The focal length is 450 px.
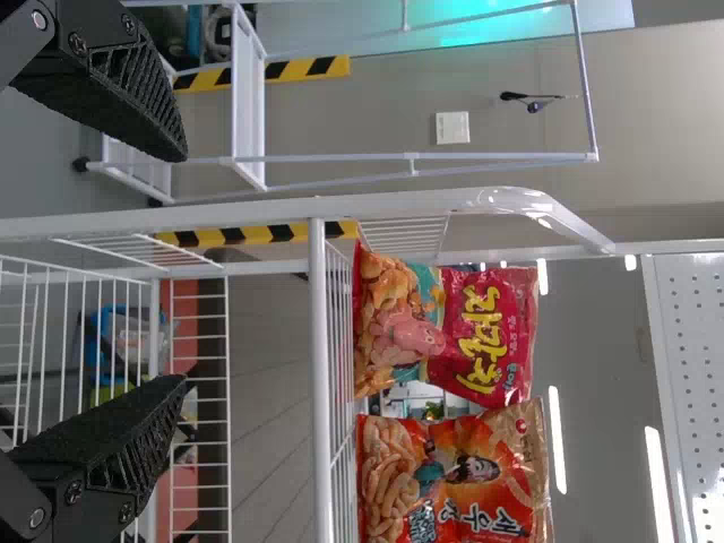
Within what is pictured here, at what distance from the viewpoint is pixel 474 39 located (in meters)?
1.680

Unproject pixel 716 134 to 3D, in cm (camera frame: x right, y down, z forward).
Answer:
(120.2, -45.1, 148.7)

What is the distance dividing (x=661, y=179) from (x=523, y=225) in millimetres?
468

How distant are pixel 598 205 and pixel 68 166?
1.775 metres

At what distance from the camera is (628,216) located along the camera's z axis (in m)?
1.554

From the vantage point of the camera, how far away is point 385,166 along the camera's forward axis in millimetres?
1640

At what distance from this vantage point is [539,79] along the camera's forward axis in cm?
159.7

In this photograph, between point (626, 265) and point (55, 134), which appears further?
point (55, 134)

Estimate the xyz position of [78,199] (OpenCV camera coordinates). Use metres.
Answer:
(-0.948, -0.227, 1.478)

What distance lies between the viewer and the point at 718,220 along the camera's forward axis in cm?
159.9

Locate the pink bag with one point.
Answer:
[487,341]

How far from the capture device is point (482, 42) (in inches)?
65.48

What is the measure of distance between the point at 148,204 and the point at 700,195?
2.034 meters

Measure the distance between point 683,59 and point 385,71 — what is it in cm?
105.4

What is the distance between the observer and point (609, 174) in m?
1.521

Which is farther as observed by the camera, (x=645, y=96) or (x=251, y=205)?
(x=645, y=96)

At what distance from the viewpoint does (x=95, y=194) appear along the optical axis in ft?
5.093
